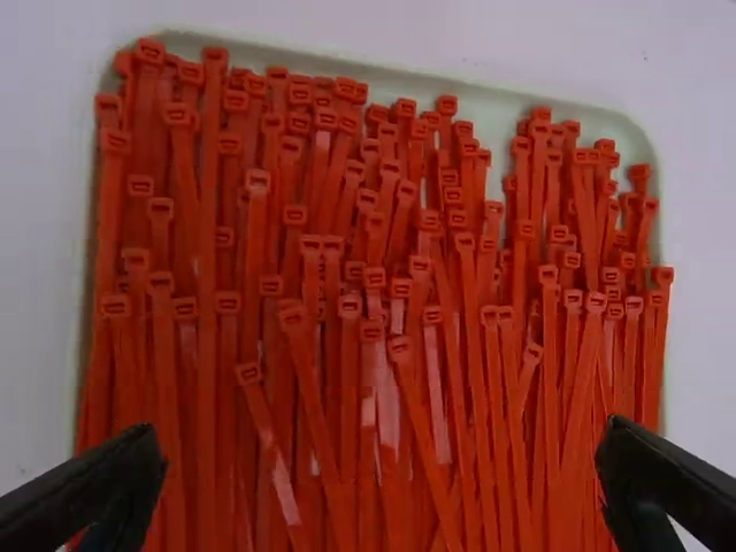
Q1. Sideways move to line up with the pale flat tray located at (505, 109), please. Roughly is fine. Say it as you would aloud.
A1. sixty-two millimetres right

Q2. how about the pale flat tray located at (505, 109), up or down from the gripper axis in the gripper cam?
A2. up

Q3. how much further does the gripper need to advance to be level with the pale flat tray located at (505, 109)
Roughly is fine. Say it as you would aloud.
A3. one hundred sixty-five millimetres

